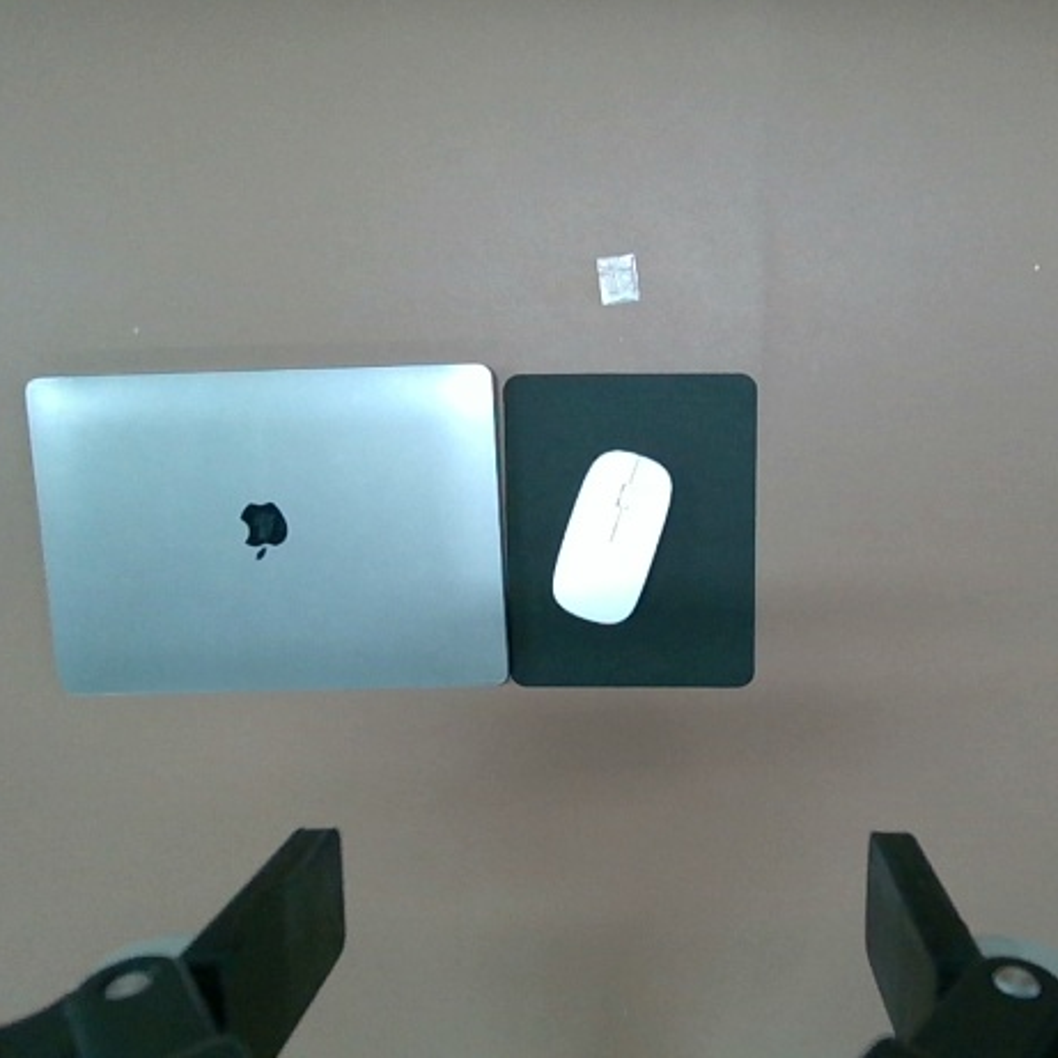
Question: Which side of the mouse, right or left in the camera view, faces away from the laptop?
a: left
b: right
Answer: b

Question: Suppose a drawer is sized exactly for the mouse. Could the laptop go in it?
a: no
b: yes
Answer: a

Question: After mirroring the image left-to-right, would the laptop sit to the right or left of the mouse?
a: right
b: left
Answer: a

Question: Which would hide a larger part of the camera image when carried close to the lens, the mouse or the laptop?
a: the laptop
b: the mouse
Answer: a

